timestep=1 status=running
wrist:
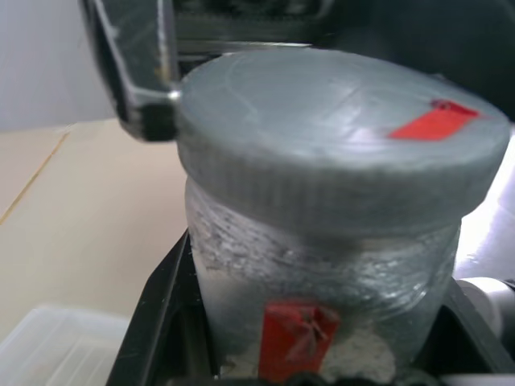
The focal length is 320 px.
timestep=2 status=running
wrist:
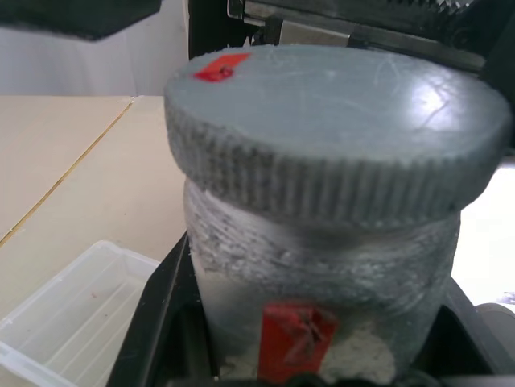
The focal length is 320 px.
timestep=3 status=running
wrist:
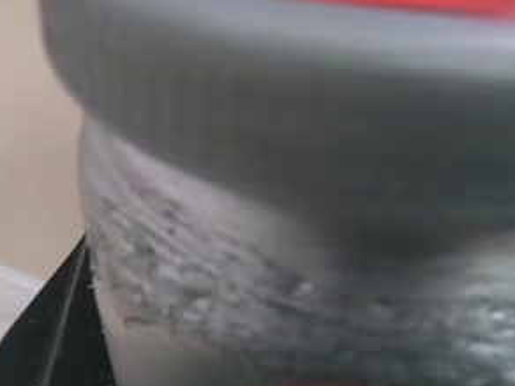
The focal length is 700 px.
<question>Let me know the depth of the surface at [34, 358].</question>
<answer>6.5 centimeters</answer>
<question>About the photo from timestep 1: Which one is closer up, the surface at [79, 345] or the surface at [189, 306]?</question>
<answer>The surface at [189, 306]</answer>
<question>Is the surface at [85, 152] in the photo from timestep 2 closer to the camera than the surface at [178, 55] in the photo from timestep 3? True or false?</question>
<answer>False</answer>
